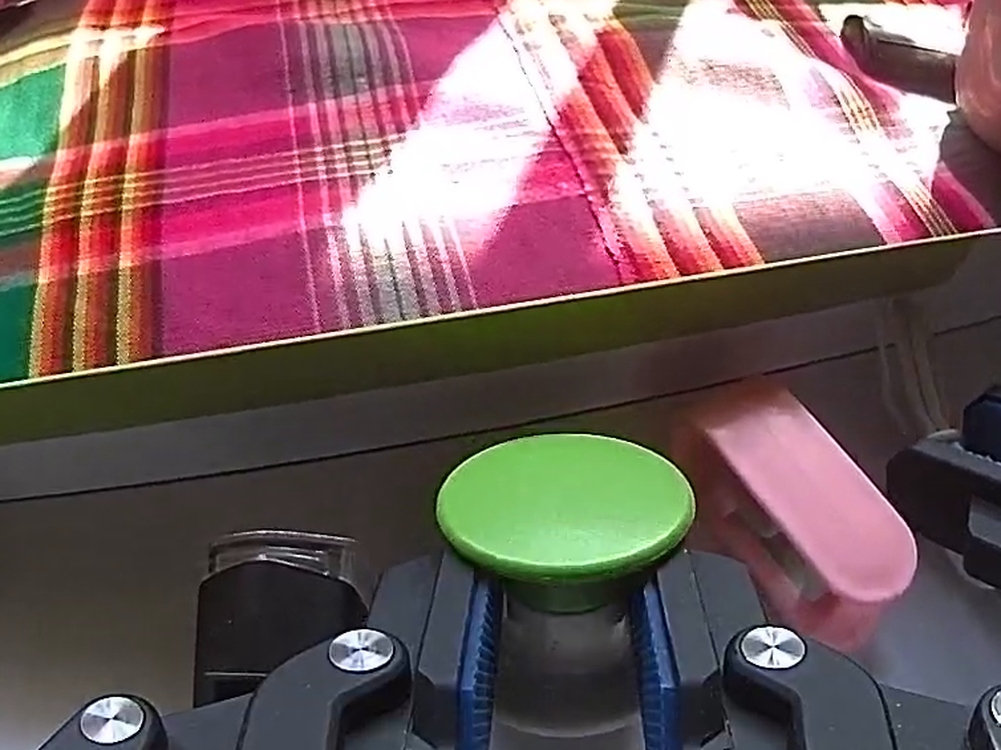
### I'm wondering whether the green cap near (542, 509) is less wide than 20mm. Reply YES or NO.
NO.

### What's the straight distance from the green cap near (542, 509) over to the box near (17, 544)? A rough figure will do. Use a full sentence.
From the green cap near (542, 509) to the box near (17, 544) it is 97mm.

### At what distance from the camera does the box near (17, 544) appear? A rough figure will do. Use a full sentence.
The estimated depth of the box near (17, 544) from the camera is 116mm.

